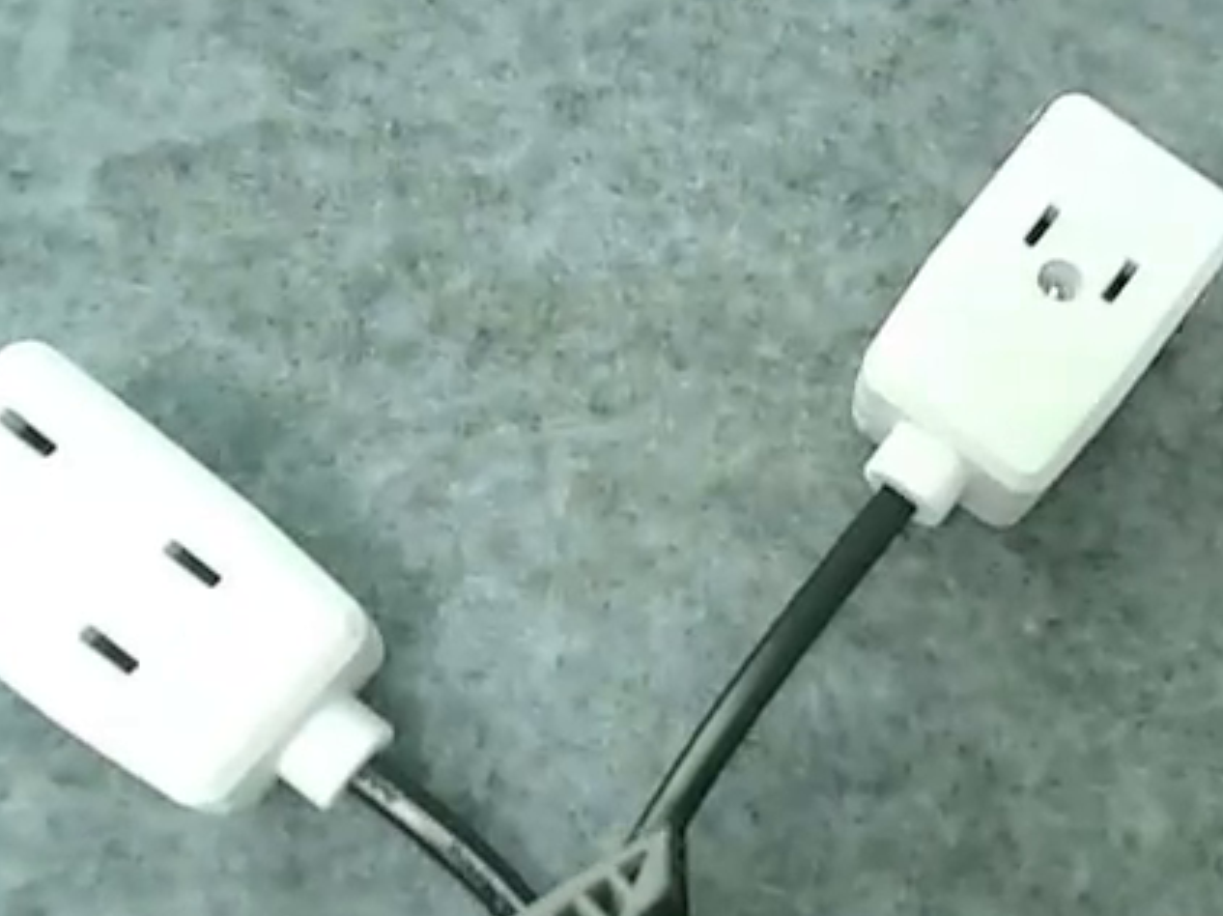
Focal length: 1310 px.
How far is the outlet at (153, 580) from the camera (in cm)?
11.3
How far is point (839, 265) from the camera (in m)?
0.147
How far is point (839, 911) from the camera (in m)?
0.131
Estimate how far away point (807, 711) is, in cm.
13.5
